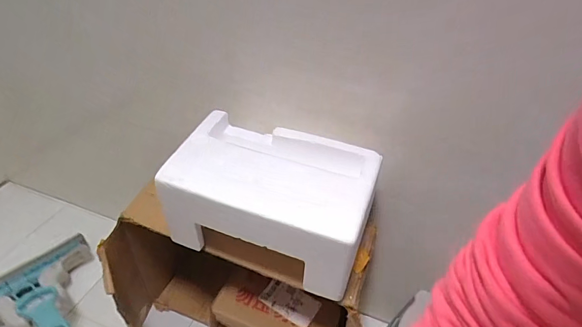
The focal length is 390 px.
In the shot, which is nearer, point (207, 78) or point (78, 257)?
point (207, 78)

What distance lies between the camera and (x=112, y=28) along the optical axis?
82.7 cm

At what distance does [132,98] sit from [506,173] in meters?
0.852

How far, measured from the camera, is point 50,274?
1.005 meters

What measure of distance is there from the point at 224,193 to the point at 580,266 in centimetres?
47.2

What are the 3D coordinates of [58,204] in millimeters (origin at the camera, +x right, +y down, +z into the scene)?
(-762, 134, 1284)

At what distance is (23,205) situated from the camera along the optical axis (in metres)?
1.278

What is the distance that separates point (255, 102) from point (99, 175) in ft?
1.943

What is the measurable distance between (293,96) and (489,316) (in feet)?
2.183

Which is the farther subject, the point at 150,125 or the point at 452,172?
the point at 150,125

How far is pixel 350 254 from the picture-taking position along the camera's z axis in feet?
1.891

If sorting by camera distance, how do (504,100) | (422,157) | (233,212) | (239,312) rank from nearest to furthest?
(233,212) < (504,100) < (422,157) < (239,312)

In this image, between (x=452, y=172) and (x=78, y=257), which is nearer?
(x=452, y=172)

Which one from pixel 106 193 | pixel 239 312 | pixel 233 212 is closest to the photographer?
pixel 233 212

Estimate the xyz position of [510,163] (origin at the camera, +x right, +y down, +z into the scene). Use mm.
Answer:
(440, 1, 787)

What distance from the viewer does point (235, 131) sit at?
30.26 inches

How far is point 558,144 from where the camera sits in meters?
0.233

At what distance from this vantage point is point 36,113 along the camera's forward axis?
1.029 metres

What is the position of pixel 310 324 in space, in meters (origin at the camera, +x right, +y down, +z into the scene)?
(0.041, 0.345, 0.839)

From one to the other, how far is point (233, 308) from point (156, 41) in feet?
1.944

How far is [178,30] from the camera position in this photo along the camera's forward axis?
0.755m

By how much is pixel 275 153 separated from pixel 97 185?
752mm

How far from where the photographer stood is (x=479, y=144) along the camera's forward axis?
758 millimetres
